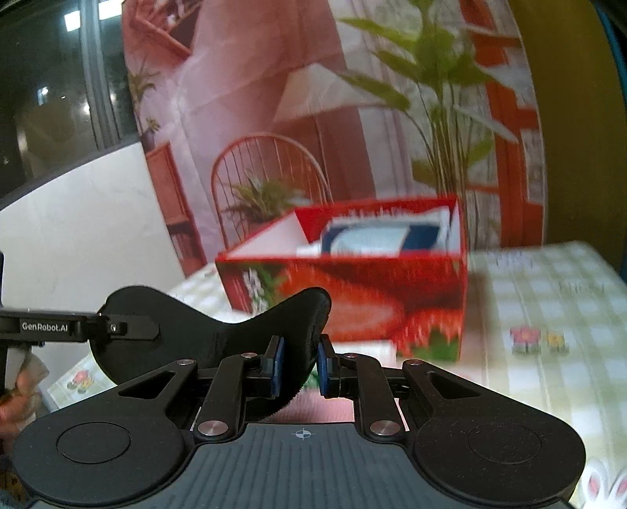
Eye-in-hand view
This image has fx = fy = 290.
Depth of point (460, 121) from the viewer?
Approximately 0.453 m
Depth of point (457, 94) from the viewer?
Approximately 0.429 m
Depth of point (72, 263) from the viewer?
Approximately 0.972 m
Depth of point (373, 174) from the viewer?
Approximately 0.609 m
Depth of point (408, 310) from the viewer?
Approximately 0.272 m
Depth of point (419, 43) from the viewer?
Approximately 0.411 m
